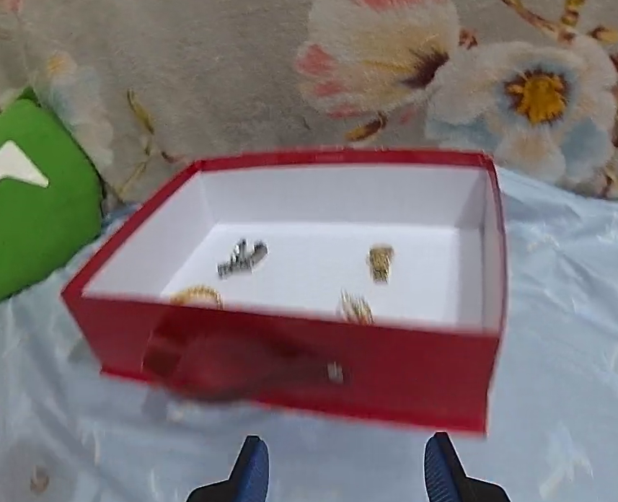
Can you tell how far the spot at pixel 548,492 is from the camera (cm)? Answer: It's 21 cm away.
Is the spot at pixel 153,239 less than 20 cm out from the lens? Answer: nope
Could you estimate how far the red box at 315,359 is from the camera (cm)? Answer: It's 26 cm away.
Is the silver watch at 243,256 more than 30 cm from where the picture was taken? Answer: yep
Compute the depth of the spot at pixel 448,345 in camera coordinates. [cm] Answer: About 23 cm.
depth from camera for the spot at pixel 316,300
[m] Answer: Somewhere near 0.40 m.
